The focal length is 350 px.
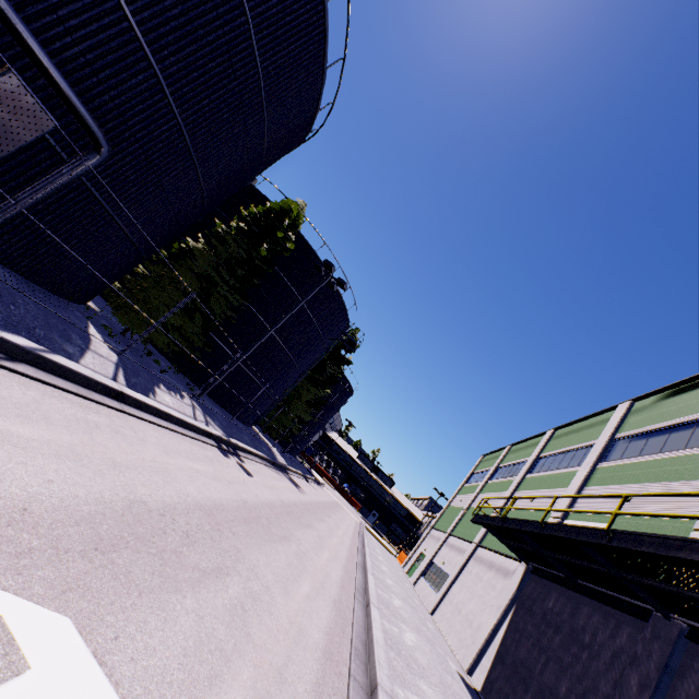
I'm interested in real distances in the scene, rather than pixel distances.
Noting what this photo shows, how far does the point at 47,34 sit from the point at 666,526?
20.3 m

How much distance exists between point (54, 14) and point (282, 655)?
1224 cm

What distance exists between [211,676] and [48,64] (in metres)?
10.8

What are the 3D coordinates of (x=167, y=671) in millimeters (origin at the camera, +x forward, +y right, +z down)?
(3006, -1564, 2766)

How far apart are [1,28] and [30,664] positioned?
10.4 metres

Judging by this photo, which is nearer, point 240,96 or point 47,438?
point 47,438

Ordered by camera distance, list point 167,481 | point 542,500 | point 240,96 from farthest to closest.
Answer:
point 542,500 → point 240,96 → point 167,481

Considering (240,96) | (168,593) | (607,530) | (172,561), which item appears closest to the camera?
(168,593)

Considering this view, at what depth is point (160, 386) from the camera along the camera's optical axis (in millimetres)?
13117

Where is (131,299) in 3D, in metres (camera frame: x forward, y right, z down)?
(14.87, -9.27, -2.11)

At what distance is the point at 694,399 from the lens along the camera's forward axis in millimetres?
14109

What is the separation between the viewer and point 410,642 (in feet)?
38.6

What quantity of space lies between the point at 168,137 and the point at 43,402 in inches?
337

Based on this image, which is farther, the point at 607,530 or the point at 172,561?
the point at 607,530

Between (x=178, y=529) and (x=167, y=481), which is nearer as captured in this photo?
(x=178, y=529)

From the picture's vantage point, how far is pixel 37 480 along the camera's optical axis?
3.68 m

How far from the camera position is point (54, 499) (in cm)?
363

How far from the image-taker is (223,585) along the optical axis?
4.92 metres

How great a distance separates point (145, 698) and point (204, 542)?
10.0 feet

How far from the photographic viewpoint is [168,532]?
4.93 metres

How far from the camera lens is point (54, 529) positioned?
10.8 ft

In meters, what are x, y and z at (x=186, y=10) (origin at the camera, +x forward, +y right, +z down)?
(8.59, -4.01, -8.33)

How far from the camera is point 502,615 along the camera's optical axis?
1477cm
